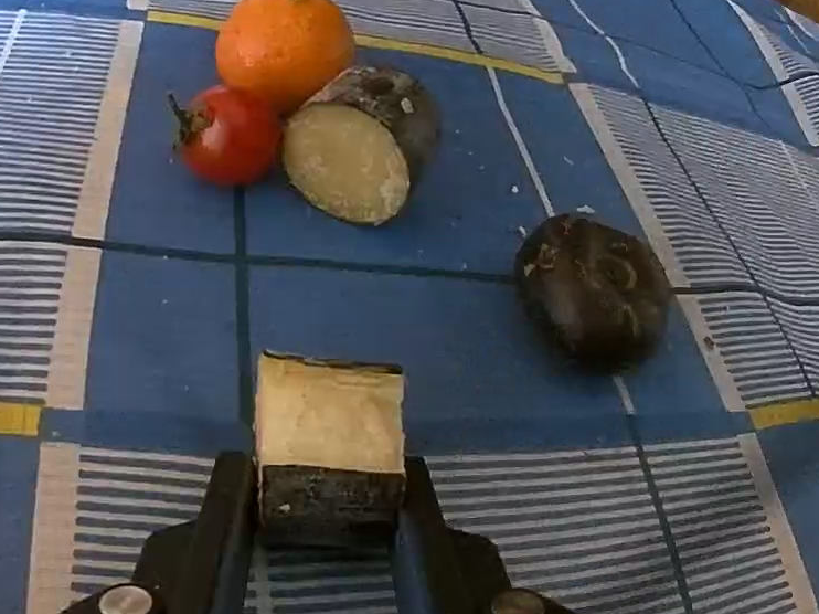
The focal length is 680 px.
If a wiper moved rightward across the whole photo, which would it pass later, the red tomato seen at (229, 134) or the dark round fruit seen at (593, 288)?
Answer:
the dark round fruit
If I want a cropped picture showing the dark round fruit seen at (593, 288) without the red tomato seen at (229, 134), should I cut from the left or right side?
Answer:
left
